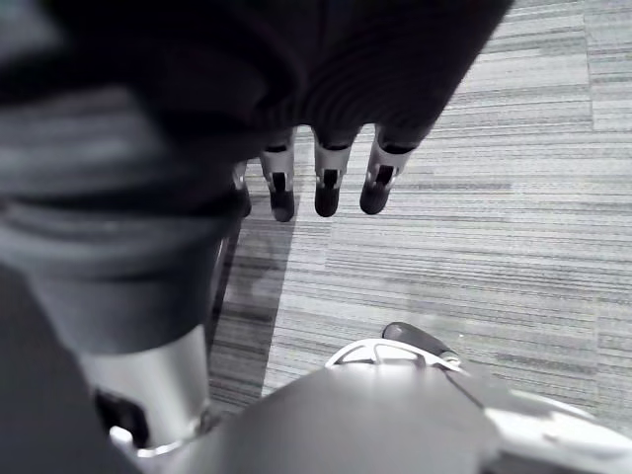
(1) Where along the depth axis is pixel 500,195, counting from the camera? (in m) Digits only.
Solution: 0.554
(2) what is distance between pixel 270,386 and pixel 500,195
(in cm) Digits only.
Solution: 58.0
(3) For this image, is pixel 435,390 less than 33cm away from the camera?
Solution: Yes.
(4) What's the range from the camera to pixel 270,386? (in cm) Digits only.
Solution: 59.7
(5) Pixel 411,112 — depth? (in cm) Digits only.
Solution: 7.8
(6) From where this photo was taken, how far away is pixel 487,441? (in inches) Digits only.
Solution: 6.2
